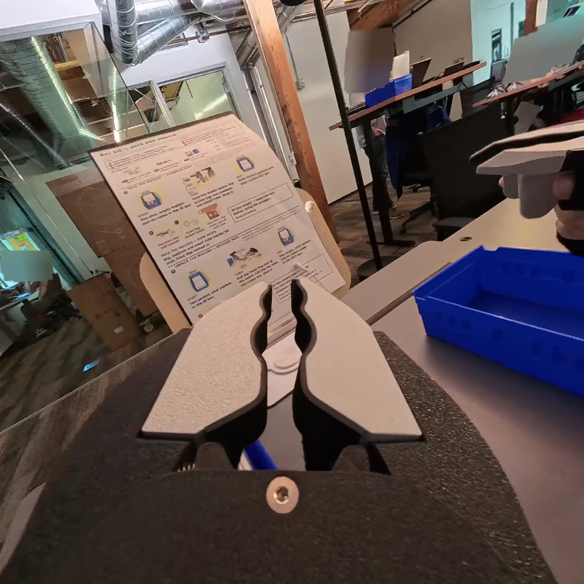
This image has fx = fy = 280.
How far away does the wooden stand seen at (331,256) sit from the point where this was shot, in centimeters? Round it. Roughly 55 cm
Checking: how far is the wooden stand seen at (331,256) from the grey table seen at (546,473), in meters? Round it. Roughly 0.42 m
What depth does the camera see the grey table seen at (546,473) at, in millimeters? Roughly 301 mm
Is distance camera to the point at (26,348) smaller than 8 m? Yes
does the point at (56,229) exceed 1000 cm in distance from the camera No
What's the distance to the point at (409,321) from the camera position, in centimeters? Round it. Roughly 61 cm
